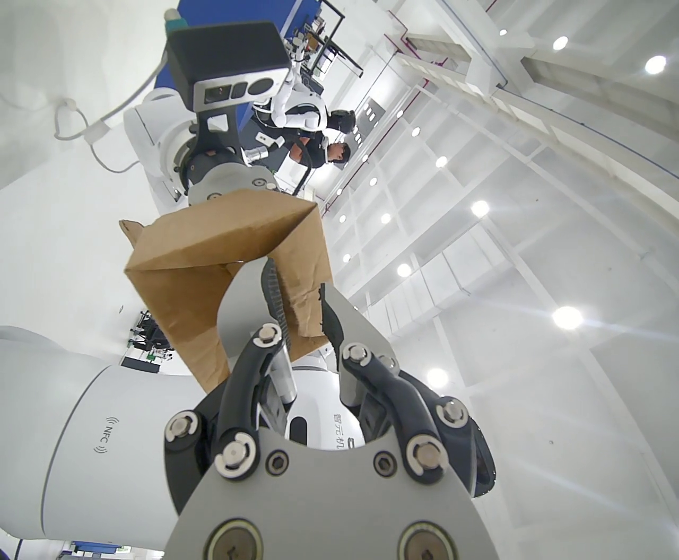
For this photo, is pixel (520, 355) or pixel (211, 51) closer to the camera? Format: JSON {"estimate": "pixel (211, 51)"}
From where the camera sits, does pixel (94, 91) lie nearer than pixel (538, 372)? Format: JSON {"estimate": true}
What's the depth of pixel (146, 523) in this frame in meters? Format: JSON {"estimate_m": 0.25}
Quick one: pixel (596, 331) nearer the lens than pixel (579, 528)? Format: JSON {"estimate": false}
